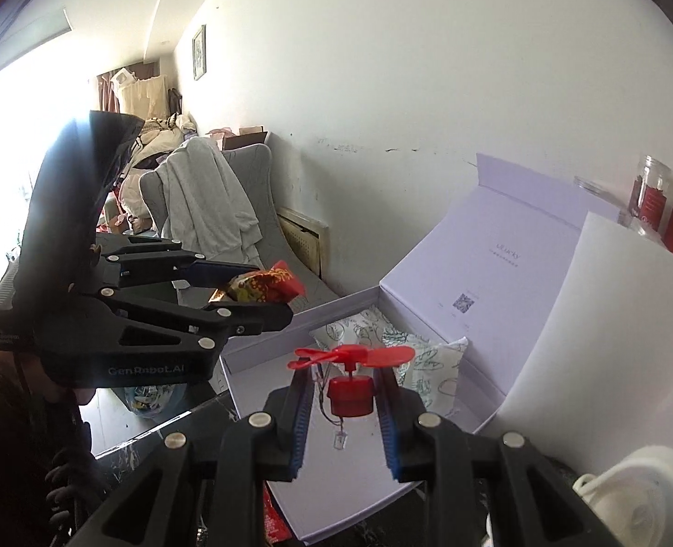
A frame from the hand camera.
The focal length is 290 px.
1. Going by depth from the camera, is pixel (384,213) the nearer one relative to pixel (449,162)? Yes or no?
no
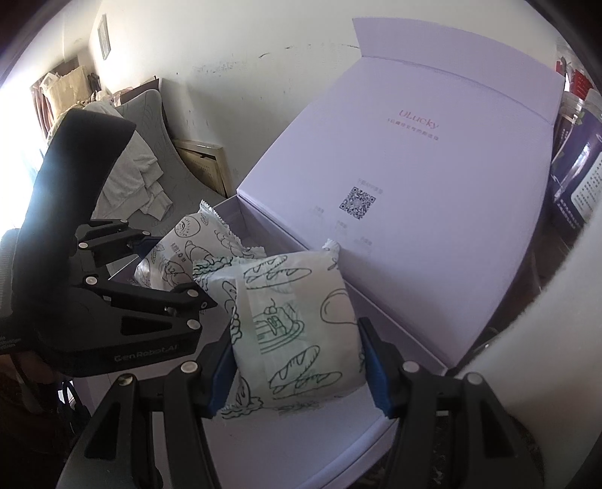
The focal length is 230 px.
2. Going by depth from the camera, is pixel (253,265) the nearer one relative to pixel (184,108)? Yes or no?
yes
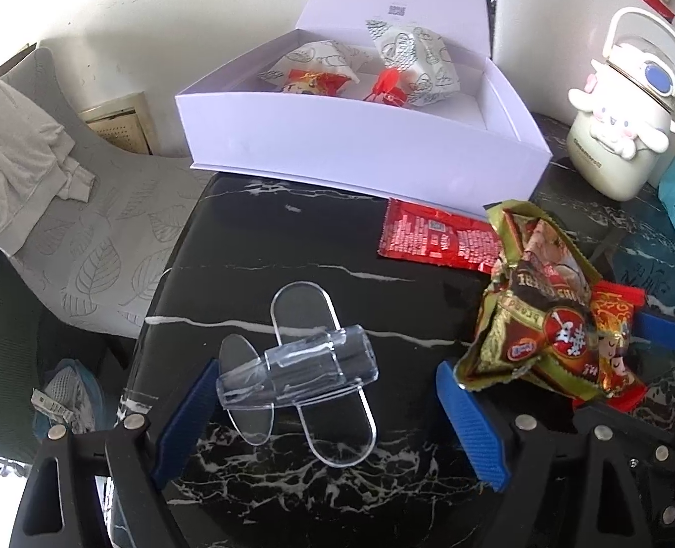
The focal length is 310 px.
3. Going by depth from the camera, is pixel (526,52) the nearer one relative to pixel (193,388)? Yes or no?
no
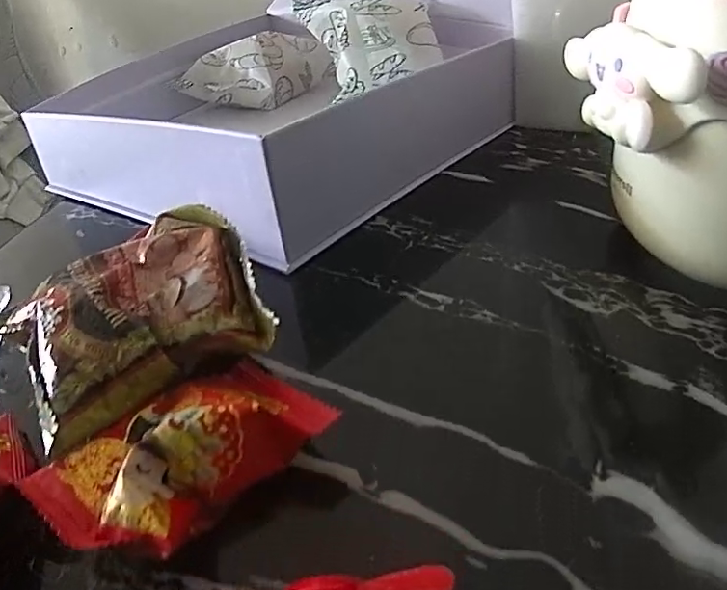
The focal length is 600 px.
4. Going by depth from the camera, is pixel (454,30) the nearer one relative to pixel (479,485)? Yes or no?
no
